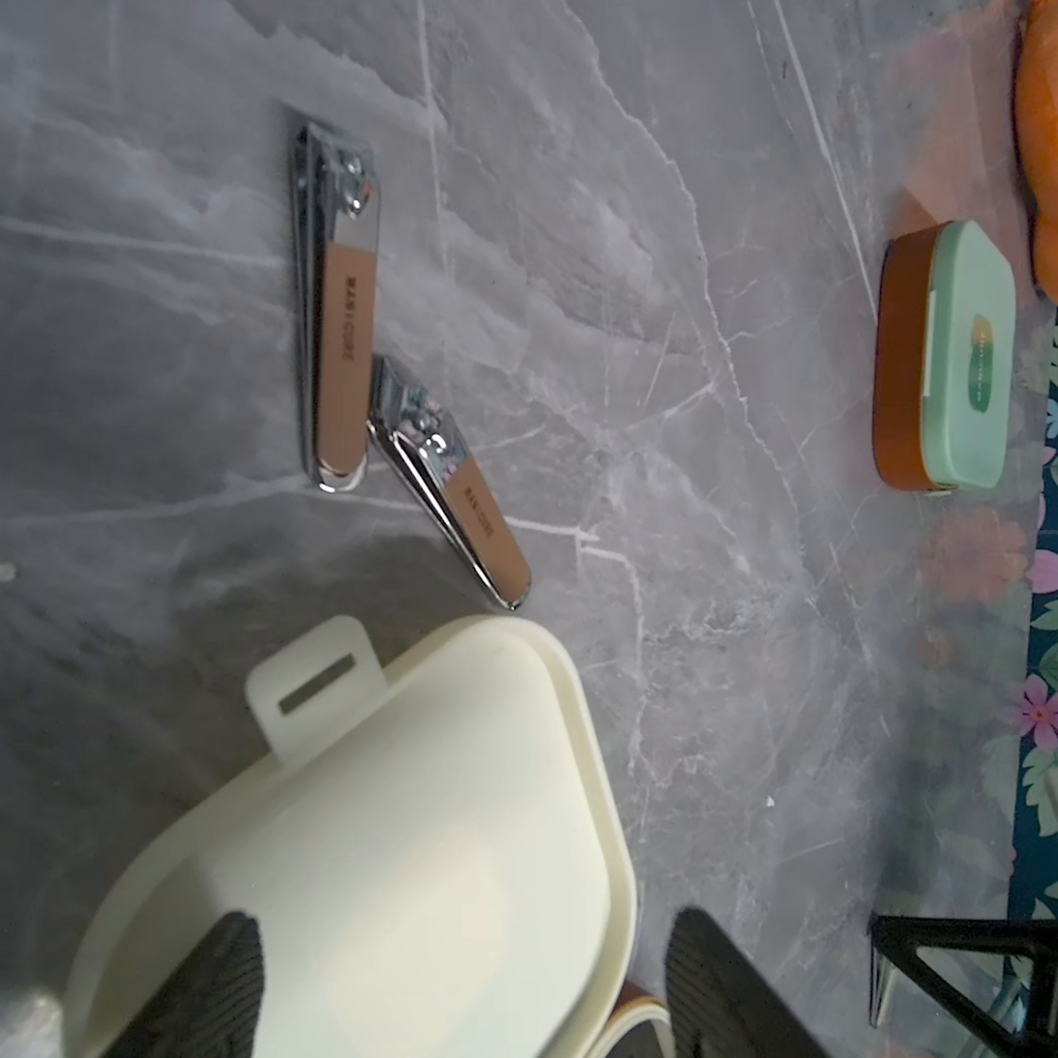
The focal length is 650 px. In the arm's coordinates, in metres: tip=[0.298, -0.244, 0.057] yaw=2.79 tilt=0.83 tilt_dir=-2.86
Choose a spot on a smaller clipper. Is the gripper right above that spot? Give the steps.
Smaller clipper: at (451, 483)
Where the gripper would land: (359, 864)
Offset right in the picture: about 0.022 m
Offset up in the picture: about 0.067 m
Picture right, in the arm's axes = (cos(yaw), sin(yaw)) = (cos(2.79), sin(2.79)) = (-0.939, 0.344)
Picture up, in the arm's axes = (-sin(yaw), cos(yaw)) = (-0.344, -0.939)
Move = offset right * picture right + offset up * picture up = 0.022 * (-0.939, 0.344) + 0.067 * (-0.344, -0.939) = (-0.044, -0.055) m
Goal = tip + move = (0.298, -0.244) + (-0.044, -0.055) = (0.254, -0.299) m
Length of the move = sqrt((-0.044)^2 + (-0.055)^2) = 0.070 m
Lined up (within 0.02 m)? 0.070 >= 0.02, so no
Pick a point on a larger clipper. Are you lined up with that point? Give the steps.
Larger clipper: at (335, 313)
Where the gripper would land: (359, 864)
Offset right in the picture: about -0.004 m
Offset up in the picture: about 0.093 m
Picture right, in the arm's axes = (cos(yaw), sin(yaw)) = (cos(2.79), sin(2.79)) = (-0.939, 0.344)
Picture up, in the arm's axes = (-sin(yaw), cos(yaw)) = (-0.344, -0.939)
Move = offset right * picture right + offset up * picture up = -0.004 * (-0.939, 0.344) + 0.093 * (-0.344, -0.939) = (-0.028, -0.089) m
Goal = tip + move = (0.298, -0.244) + (-0.028, -0.089) = (0.270, -0.333) m
Length of the move = sqrt((-0.028)^2 + (-0.089)^2) = 0.093 m
Lined up (within 0.02 m)? 0.093 >= 0.02, so no
